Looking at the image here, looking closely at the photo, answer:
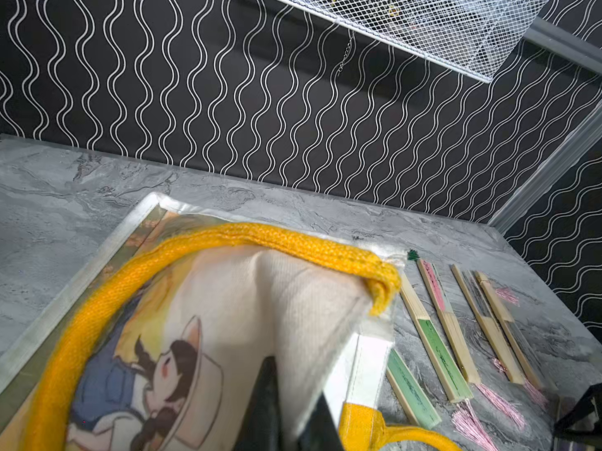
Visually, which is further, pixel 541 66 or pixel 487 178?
pixel 487 178

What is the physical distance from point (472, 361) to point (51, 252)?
0.588 metres

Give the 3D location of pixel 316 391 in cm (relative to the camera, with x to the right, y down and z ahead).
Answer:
(0.4, 3.8, 7.0)

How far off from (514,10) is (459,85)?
0.591 feet

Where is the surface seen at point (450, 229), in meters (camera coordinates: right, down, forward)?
(0.373, 0.007, 0.710)

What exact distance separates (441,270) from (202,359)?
1.883ft

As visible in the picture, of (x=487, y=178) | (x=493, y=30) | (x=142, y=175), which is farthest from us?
(x=487, y=178)

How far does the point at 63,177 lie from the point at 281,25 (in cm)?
40.2

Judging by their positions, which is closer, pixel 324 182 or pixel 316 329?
pixel 316 329

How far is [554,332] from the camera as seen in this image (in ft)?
1.830

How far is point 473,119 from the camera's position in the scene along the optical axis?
576mm

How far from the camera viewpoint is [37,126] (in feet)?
1.481

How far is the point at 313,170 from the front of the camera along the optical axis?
59.4 cm

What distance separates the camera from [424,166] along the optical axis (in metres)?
0.633

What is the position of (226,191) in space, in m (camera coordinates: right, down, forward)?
(-0.142, -0.061, 0.517)

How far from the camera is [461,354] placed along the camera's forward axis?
430 mm

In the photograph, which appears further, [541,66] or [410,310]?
[541,66]

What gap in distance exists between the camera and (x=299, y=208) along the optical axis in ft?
1.838

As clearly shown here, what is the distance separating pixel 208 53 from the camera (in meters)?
0.429

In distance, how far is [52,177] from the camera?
404 mm

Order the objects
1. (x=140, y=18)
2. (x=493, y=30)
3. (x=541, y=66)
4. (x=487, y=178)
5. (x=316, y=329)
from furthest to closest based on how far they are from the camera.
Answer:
1. (x=487, y=178)
2. (x=541, y=66)
3. (x=140, y=18)
4. (x=493, y=30)
5. (x=316, y=329)

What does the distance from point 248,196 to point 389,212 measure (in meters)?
0.345

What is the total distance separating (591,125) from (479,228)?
0.973 feet
